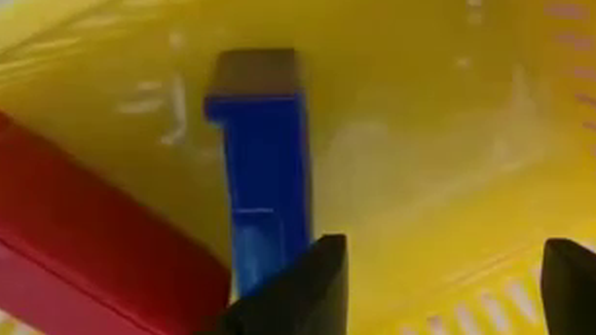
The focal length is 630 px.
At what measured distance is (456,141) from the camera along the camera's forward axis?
0.144 meters

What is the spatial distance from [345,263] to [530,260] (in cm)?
7.4

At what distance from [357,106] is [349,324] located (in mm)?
56

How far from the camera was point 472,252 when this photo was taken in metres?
0.154

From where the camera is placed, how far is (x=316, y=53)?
135 mm

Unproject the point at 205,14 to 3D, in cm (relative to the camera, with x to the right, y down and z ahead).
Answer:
(-1.8, -3.1, 13.2)

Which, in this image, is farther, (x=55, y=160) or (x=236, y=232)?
(x=55, y=160)

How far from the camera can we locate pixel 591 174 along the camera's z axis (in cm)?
14.1

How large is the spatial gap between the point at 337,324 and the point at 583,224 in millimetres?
85

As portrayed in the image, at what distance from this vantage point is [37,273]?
0.114 metres

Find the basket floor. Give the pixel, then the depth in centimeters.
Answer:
[427,34], 13.4 centimeters

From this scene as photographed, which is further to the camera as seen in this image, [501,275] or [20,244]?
[501,275]

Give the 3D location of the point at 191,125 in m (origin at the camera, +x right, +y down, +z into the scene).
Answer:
(-0.022, -0.009, 0.141)

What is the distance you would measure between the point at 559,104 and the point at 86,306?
0.346ft

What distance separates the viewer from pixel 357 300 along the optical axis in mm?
157

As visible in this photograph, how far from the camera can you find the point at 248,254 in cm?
11.3

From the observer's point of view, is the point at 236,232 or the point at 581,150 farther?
the point at 581,150

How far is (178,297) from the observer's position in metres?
0.130
